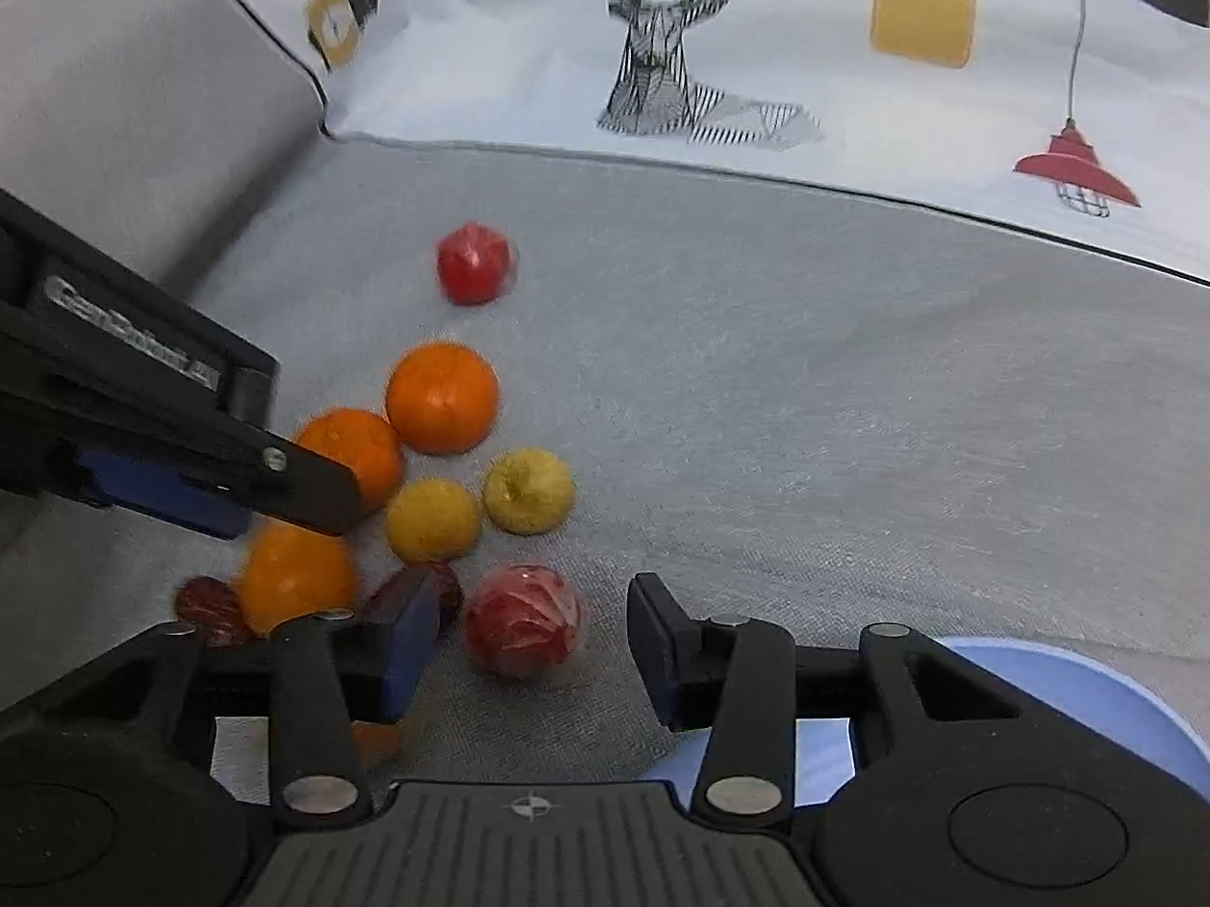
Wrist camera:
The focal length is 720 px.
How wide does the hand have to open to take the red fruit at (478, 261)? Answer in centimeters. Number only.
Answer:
3.3
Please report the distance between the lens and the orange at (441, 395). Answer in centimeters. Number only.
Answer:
23.3
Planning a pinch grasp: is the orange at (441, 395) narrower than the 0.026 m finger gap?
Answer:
no
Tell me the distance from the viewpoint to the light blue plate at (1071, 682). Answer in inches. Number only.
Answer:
5.5
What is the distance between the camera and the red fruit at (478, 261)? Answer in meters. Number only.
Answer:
0.283
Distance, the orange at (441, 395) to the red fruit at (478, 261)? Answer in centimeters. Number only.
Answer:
7.5
